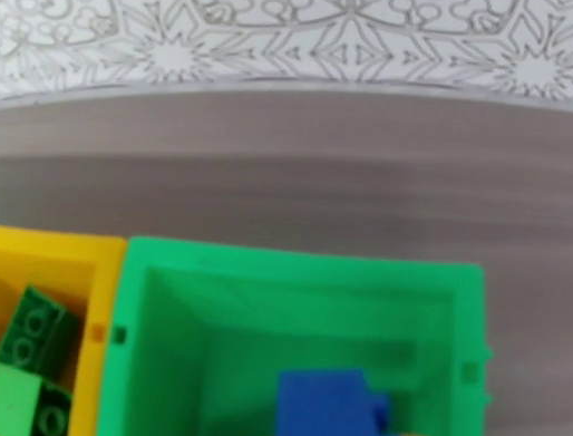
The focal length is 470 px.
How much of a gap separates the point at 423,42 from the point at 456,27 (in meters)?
0.025

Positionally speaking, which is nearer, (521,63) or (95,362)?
(95,362)

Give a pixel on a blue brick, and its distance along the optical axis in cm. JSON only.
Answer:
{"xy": [334, 434], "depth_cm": 7.6}

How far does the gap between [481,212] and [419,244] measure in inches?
1.53

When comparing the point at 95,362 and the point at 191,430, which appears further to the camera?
the point at 191,430

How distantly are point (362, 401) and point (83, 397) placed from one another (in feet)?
0.330

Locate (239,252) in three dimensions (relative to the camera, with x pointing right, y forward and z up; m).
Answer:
(-0.015, 0.150, -0.011)

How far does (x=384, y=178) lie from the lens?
0.246 meters

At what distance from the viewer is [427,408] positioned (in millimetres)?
160

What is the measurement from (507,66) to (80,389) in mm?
290

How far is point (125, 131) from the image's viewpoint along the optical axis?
28.5 cm

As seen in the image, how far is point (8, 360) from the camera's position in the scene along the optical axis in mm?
200

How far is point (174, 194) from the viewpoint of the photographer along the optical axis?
25.8 centimetres

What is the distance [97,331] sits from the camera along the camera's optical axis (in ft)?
0.476

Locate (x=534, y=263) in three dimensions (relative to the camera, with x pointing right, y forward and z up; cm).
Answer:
(12.6, 21.4, -2.3)

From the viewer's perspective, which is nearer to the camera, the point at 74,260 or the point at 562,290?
the point at 74,260

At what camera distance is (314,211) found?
242 mm

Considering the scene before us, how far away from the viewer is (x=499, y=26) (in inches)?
9.29
